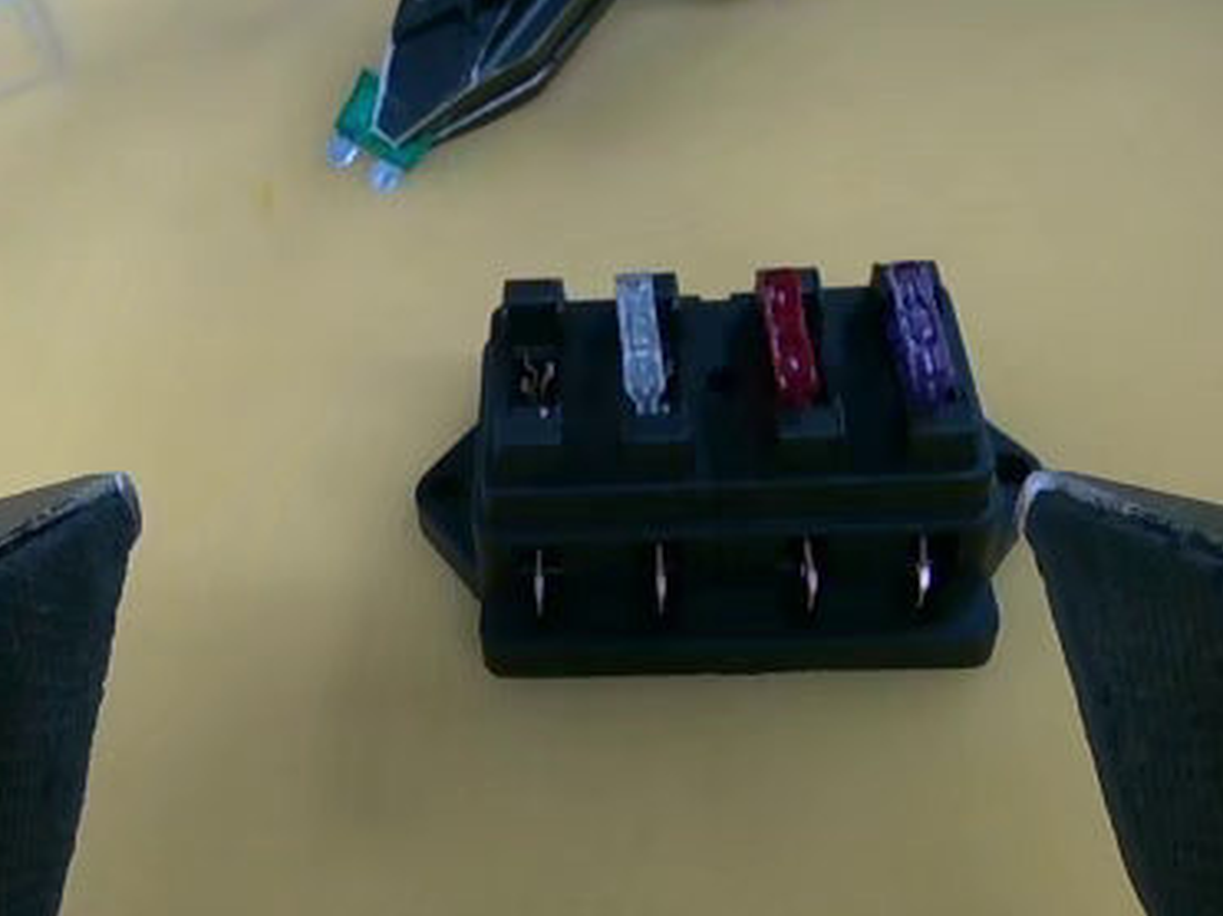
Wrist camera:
Question: To centre the purple fuse at x=924, y=354 in a zoomed-in view, which direction should the image itself be dragged, left or right?
Answer: left

Question: With only the camera's flash lighting them and equally reflective surfaces, which should I tell someone will look brighter, the red fuse at x=799, y=377 or the green fuse at x=360, y=136?
Answer: the red fuse

Question: From the camera's view, a person staring at the green fuse at x=360, y=136 hears 'look at the purple fuse at x=924, y=354'. Which way do they turn, left or right?
Answer: right

Question: False or true: from the camera, it is false that the red fuse at x=799, y=377 is right of the green fuse at x=360, y=136?
Answer: false

